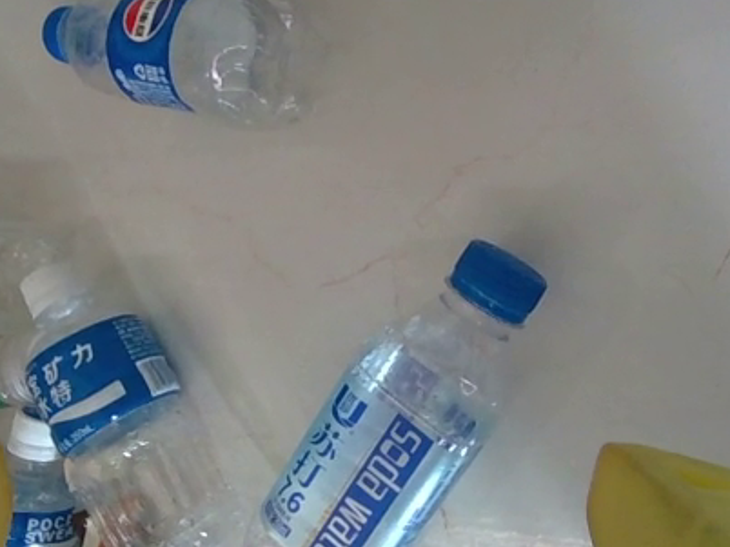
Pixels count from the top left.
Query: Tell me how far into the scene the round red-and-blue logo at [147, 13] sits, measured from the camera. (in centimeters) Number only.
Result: 29.1
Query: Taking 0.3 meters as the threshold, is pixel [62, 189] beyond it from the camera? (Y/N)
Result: Y
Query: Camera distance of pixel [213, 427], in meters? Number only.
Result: 0.361
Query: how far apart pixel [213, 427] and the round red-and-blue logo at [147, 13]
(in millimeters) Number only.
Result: 202
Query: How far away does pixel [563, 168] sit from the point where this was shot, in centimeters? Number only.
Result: 28.7
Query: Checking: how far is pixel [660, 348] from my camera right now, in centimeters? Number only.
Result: 27.9
